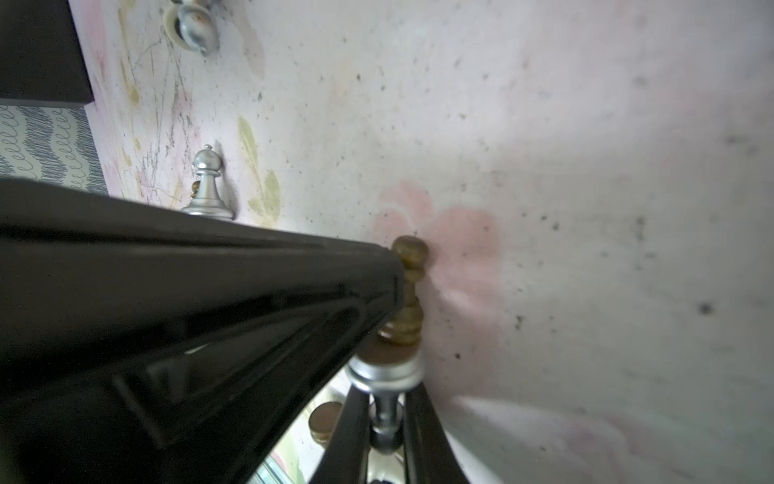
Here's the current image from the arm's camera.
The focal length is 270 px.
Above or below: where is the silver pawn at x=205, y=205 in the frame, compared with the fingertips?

above

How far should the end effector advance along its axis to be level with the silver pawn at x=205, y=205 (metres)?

0.077 m

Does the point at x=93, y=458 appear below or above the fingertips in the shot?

below

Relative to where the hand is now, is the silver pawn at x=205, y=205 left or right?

left

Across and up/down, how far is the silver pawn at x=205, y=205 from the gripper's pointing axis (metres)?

left 0.098 m, up 0.035 m

